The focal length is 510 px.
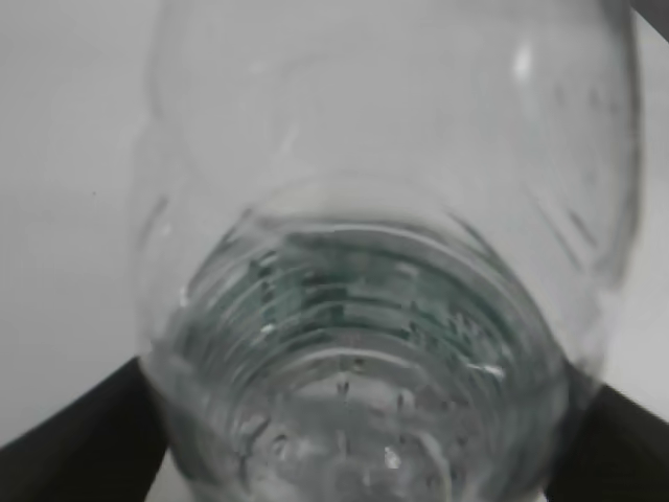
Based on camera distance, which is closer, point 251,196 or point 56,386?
point 56,386

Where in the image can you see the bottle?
(367, 209)

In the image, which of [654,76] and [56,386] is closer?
[56,386]

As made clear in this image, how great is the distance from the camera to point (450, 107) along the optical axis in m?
0.333

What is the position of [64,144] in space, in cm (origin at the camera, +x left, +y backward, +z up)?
(14.3, -27.5, 4.7)

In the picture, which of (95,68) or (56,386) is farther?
(95,68)

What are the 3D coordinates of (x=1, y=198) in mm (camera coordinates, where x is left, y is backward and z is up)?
(154, -240, 17)

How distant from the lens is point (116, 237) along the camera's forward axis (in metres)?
0.223

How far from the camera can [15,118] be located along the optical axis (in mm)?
292

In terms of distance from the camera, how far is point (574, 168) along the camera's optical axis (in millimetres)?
301

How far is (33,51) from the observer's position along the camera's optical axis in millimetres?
357

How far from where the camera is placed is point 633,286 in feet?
0.704

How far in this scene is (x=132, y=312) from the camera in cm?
19.3

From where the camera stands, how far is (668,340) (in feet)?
0.636

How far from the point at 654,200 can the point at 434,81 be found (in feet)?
0.507

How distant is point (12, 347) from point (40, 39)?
0.283 meters

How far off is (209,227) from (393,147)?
0.121 m

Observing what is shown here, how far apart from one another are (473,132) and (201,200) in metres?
0.170
